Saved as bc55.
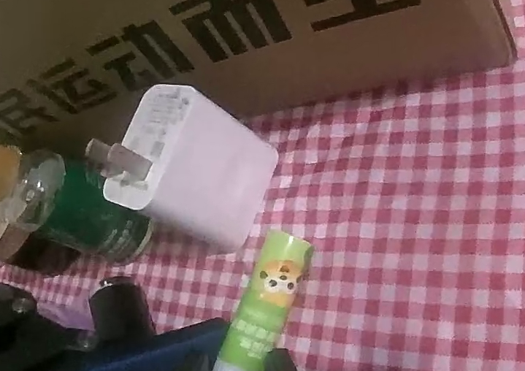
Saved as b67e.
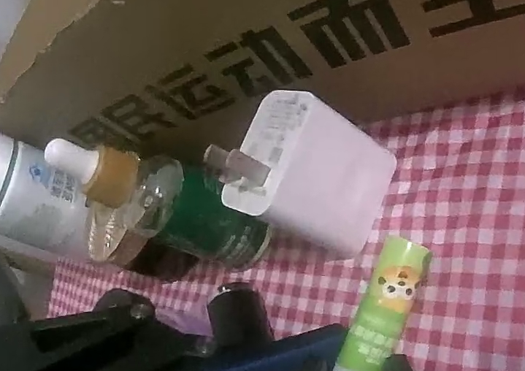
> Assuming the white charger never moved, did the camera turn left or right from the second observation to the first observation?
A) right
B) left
A) right
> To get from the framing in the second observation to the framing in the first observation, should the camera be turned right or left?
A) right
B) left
A) right
